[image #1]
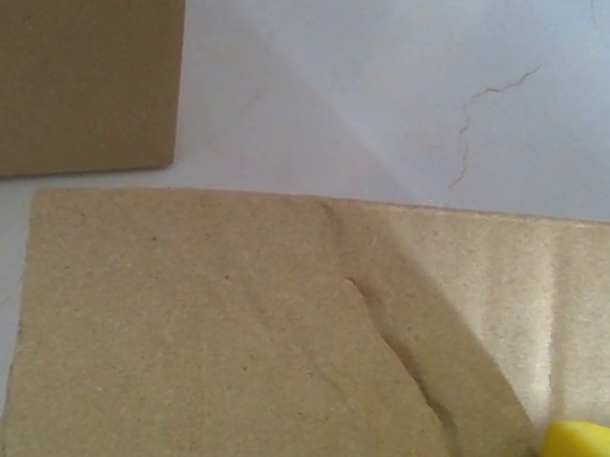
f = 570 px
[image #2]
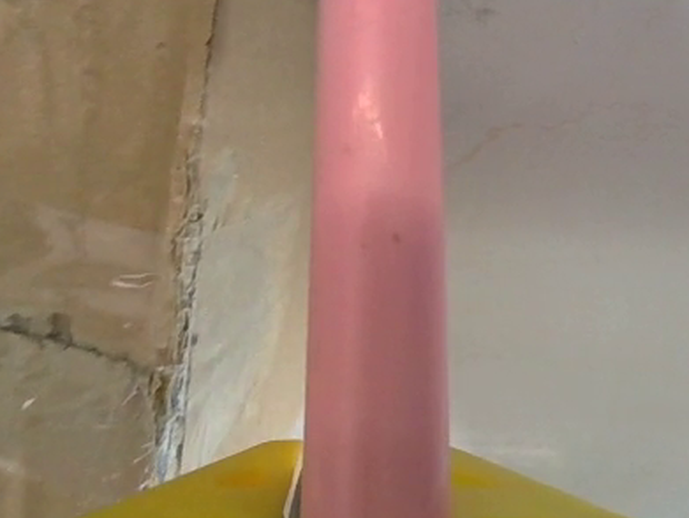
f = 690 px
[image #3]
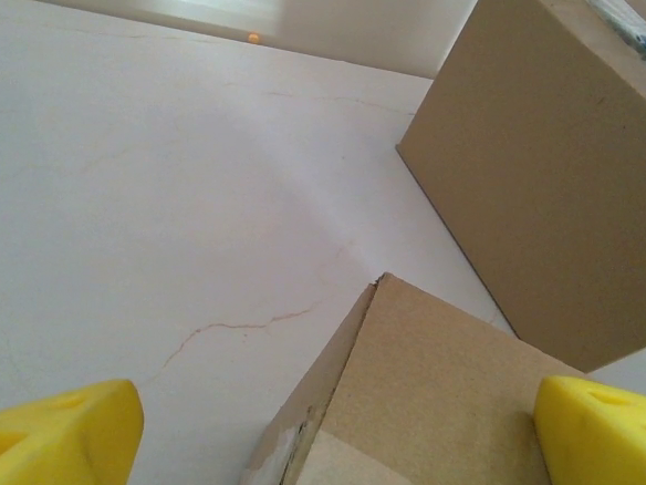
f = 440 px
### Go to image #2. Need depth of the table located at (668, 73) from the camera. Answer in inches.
9

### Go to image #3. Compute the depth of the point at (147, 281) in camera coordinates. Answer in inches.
9

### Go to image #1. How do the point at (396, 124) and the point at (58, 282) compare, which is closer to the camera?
point at (58, 282)

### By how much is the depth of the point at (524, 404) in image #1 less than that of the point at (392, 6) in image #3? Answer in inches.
13

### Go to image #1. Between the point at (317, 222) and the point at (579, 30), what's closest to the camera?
point at (317, 222)

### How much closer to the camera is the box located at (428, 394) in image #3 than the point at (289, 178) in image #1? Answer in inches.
8

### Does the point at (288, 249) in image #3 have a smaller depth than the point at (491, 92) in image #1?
yes

